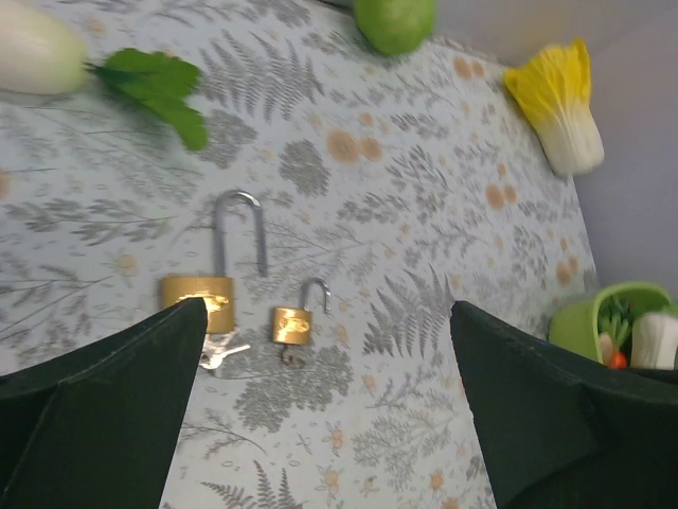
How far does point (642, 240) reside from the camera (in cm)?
68.4

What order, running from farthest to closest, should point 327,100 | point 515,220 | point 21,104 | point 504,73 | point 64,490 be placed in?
1. point 504,73
2. point 515,220
3. point 327,100
4. point 21,104
5. point 64,490

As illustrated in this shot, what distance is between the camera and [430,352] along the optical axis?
46.6 cm

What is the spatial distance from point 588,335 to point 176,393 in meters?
0.55

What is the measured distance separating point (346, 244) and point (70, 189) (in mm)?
250

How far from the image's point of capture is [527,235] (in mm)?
618

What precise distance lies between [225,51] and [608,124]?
665mm

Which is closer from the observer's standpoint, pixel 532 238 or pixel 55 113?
pixel 55 113

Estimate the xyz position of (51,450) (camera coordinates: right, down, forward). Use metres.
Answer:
(-0.046, 0.032, 0.068)

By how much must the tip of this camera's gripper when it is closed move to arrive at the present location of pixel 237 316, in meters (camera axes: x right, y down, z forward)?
(-0.078, 0.032, 0.207)

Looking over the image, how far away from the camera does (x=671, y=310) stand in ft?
2.02

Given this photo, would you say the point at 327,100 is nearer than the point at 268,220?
No

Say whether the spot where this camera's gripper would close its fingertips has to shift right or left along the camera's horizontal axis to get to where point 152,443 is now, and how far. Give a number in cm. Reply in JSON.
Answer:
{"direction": "left", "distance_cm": 4.5}

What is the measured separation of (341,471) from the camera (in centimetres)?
37.8

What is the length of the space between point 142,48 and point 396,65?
0.32 m

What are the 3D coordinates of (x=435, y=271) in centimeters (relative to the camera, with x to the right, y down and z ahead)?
(12.6, 1.6, 49.8)

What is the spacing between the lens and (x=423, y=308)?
0.47 meters

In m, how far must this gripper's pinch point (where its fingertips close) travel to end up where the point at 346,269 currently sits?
0.28

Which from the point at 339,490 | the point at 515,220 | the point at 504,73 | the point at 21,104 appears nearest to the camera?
the point at 21,104

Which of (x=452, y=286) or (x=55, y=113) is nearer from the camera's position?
(x=55, y=113)

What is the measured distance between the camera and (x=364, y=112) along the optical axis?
49.0 cm

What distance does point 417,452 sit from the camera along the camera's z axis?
16.87 inches

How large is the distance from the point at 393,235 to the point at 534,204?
309 millimetres

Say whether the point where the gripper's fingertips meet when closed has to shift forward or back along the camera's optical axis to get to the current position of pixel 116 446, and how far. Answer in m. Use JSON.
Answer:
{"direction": "back", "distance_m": 0.061}

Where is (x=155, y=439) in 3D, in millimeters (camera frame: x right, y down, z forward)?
(-46, 47, 108)

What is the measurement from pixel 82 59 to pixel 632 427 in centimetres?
37.1

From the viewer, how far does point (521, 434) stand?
0.09m
